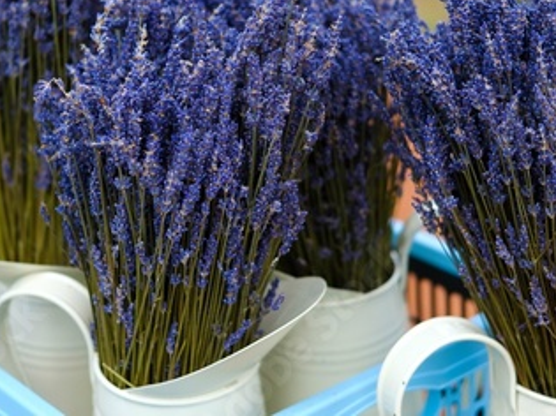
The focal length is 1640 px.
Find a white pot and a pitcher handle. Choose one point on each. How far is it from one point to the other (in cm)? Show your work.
White pot: at (339, 337), depth: about 132.3 cm
Pitcher handle: at (45, 293), depth: about 127.6 cm
Difference across the image: about 23.5 cm
Depth difference = 132.3 - 127.6 = 4.7 cm
Straight-line distance = sqrt(difference across the image^2 + depth difference^2) = sqrt(23.5^2 + 4.7^2) = 24.0 cm
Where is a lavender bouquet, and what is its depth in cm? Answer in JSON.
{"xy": [189, 157], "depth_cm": 115.8}
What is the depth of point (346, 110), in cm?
131.1
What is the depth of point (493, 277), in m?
1.192
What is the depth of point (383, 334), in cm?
134.3
